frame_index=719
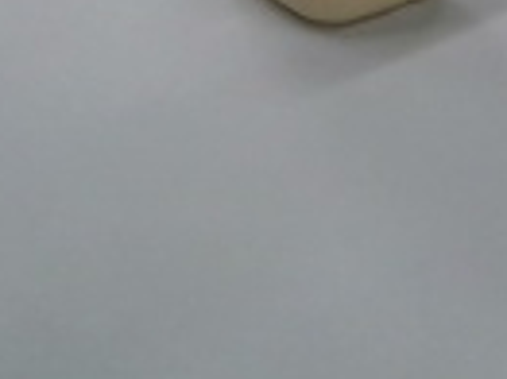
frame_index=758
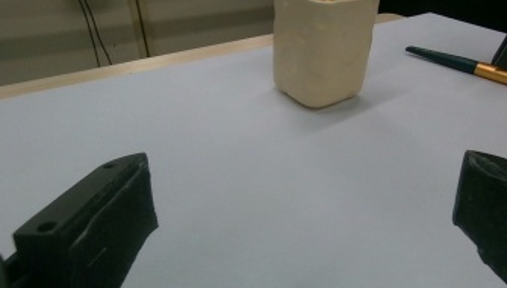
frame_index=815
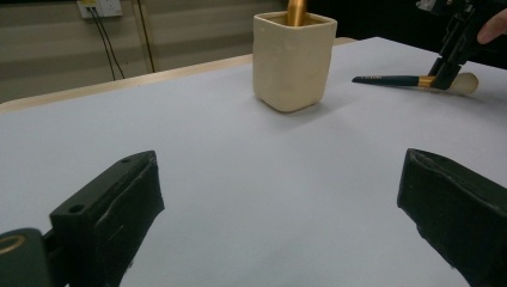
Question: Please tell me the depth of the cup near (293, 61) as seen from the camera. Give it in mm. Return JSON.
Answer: {"result_mm": 293}

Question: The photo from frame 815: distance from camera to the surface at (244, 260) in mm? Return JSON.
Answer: {"result_mm": 179}

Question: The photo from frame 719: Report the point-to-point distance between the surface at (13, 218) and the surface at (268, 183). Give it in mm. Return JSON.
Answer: {"result_mm": 78}

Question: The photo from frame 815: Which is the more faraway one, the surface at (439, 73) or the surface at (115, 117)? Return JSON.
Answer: {"result": "surface at (439, 73)"}

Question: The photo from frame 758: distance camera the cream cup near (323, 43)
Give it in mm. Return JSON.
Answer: {"result_mm": 292}

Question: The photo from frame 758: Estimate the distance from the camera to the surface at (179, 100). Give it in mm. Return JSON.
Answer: {"result_mm": 359}

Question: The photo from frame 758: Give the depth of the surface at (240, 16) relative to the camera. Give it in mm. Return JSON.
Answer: {"result_mm": 1628}

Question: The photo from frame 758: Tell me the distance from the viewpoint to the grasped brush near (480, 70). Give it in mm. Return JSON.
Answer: {"result_mm": 401}

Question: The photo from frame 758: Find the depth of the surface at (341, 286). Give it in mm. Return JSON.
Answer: {"result_mm": 183}

